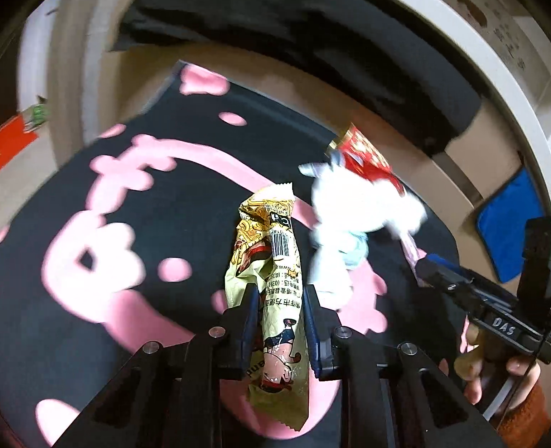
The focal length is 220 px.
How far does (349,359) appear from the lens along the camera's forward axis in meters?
0.06

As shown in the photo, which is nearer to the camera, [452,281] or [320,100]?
[452,281]

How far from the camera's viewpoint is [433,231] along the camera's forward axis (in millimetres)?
324

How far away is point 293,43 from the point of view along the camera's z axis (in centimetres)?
23.0

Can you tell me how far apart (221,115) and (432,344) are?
0.40 m

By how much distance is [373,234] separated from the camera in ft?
0.81

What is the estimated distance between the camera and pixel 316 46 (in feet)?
0.73

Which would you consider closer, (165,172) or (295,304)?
(295,304)

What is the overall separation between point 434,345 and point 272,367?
221 millimetres

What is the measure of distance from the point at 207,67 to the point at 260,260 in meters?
0.37

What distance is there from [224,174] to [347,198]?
12.0 centimetres

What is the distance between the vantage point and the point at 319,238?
17.0 cm

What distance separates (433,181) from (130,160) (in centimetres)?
44.7

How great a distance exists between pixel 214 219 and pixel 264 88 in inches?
10.26

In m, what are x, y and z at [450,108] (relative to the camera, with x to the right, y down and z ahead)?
(0.240, -0.163, 0.199)

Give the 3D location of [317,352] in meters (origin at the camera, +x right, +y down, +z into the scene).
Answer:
(0.015, 0.047, 0.069)

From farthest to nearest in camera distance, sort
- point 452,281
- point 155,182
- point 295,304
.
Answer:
point 155,182
point 452,281
point 295,304

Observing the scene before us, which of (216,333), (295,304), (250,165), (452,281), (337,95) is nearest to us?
(216,333)

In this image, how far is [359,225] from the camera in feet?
0.58

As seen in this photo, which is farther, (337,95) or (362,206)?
(337,95)

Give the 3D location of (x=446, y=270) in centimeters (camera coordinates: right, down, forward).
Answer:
(14.3, 3.8, 14.1)

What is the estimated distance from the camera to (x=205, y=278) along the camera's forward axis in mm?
143

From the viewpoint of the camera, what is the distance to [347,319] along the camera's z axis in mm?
163
